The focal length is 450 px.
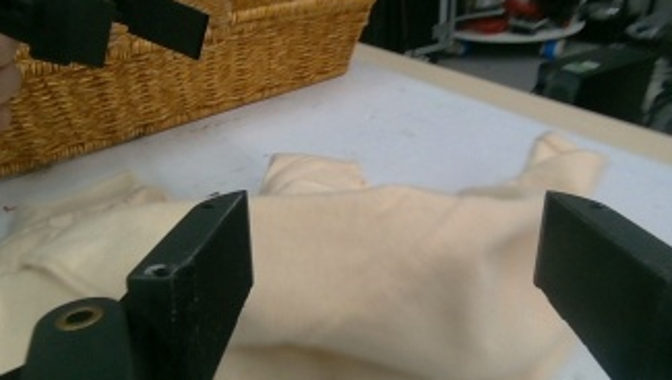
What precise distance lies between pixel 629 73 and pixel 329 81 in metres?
1.37

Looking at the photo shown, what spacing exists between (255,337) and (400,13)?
230.8cm

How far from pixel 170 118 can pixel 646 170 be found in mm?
363

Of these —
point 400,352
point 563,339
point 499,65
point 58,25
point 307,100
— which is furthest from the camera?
point 499,65

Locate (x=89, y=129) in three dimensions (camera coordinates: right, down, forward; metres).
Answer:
(-0.189, -0.047, 0.352)

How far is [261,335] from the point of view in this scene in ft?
0.38

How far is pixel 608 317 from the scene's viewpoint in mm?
75

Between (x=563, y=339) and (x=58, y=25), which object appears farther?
(x=563, y=339)

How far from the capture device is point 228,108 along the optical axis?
0.42 metres

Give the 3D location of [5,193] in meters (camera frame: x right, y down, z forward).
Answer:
(-0.231, 0.002, 0.322)

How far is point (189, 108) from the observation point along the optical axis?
0.39m

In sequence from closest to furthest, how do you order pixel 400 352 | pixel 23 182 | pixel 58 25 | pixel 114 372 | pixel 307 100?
pixel 114 372
pixel 400 352
pixel 58 25
pixel 23 182
pixel 307 100

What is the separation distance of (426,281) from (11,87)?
0.735 ft

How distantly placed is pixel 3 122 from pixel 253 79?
215 millimetres

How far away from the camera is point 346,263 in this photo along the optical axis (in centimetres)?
13.0

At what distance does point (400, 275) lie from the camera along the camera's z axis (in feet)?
0.41

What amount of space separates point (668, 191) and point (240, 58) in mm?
331

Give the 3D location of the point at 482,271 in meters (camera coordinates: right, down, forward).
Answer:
(0.042, 0.023, 0.127)

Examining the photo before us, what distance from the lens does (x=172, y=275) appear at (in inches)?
2.56

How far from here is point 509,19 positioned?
8.696 ft

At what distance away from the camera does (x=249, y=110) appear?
1.380 feet

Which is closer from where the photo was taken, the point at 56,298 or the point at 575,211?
the point at 575,211

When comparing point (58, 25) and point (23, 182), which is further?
point (23, 182)
